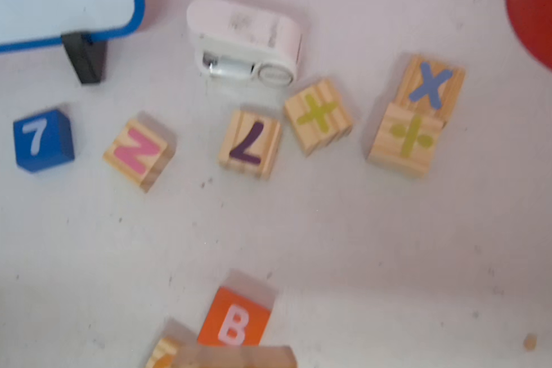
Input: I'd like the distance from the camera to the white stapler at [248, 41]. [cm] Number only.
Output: 20.7
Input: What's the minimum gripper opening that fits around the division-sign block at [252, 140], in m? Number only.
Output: 0.031
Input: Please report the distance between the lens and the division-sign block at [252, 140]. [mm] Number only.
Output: 216
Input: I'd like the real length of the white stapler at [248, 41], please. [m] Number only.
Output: 0.061
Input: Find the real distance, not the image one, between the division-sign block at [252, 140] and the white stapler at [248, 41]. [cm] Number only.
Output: 5.0
